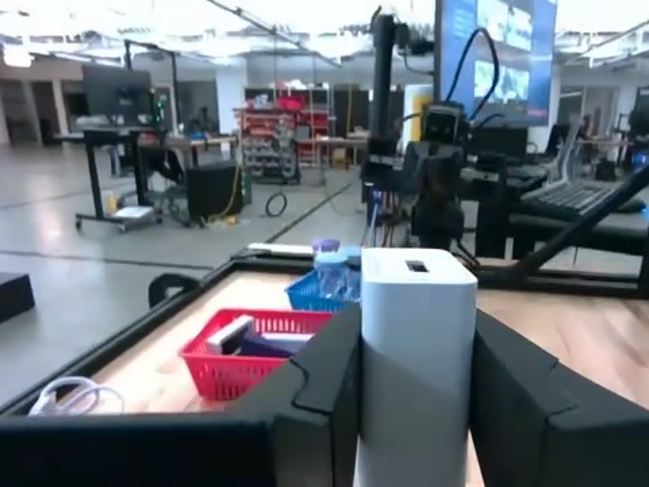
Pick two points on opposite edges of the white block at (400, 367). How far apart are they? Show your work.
Actual size ~ 2.1 cm
Opposite edges: (363, 366), (470, 369)
Size in the image = sqrt((470 - 363)**2 + (369 - 366)**2) = 107 px
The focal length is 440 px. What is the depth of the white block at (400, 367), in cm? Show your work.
Depth = focal length * actual size / size in the image = 440 * 2.1 / 107 = 8.6 cm
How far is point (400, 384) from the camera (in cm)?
8.5
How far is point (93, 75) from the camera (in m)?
3.057
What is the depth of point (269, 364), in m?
0.410
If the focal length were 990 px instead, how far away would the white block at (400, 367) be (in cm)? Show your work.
Depth = focal length * actual size / size in the image = 990 * 2.1 / 107 = 19.4 cm
